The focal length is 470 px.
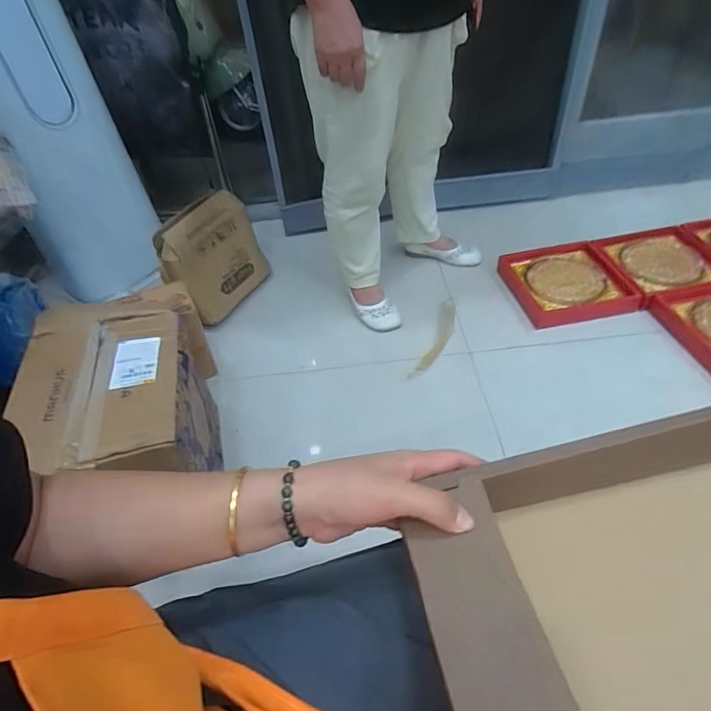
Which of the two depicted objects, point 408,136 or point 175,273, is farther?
point 175,273

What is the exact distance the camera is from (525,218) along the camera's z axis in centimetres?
178.3

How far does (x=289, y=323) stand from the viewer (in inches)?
55.10

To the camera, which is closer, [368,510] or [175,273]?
[368,510]

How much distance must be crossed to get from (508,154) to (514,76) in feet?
0.935

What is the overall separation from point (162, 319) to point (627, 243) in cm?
134.9

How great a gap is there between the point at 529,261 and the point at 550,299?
176 mm

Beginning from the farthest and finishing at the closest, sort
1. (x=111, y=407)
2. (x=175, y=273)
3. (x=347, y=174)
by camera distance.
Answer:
(x=175, y=273) > (x=347, y=174) > (x=111, y=407)

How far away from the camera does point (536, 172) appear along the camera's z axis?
5.544 ft

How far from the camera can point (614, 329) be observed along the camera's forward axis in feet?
4.138

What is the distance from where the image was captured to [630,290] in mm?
1316

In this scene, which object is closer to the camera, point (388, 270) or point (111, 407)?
point (111, 407)

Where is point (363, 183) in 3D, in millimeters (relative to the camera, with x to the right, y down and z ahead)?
(19, -398, 1096)

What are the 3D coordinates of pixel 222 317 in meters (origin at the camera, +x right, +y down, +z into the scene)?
(-0.408, -0.116, 1.452)

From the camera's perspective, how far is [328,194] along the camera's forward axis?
1.162 m

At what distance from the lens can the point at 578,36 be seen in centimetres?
153.8

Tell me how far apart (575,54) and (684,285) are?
2.881 feet

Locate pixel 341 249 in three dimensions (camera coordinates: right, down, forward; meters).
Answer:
(-0.038, -0.284, 1.267)

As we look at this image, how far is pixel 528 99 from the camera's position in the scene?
1847mm

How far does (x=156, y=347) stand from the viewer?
88.6 centimetres

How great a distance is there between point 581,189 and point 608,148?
0.533 feet

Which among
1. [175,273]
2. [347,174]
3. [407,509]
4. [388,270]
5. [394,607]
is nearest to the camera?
[407,509]

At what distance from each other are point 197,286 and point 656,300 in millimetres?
1271
